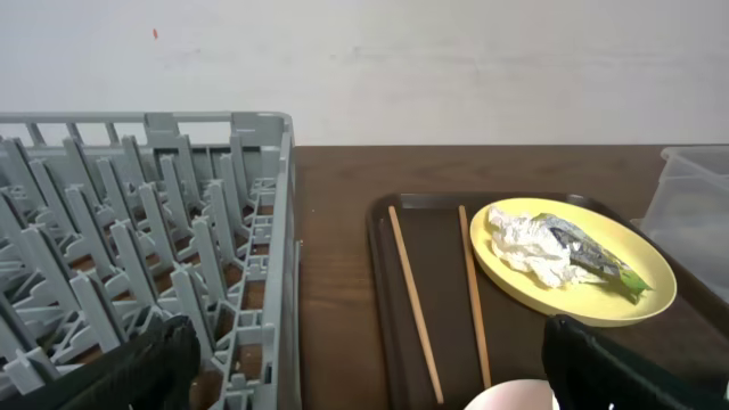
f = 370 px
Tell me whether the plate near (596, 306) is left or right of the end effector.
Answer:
right
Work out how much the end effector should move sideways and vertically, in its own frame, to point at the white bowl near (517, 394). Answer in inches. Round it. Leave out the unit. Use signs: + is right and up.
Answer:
[3, -5]
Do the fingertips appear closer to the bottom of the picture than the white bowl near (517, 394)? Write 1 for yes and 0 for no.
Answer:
0
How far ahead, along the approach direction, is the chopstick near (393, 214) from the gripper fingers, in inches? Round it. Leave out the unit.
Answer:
12
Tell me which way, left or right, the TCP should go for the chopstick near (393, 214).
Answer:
right
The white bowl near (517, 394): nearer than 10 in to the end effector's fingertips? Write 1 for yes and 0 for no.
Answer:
1
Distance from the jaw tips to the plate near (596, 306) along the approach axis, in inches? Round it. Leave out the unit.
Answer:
7
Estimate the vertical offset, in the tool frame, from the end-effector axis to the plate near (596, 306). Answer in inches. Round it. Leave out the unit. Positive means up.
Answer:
-6
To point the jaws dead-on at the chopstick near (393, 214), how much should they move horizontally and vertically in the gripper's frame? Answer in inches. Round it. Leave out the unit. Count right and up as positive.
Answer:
[1, -5]
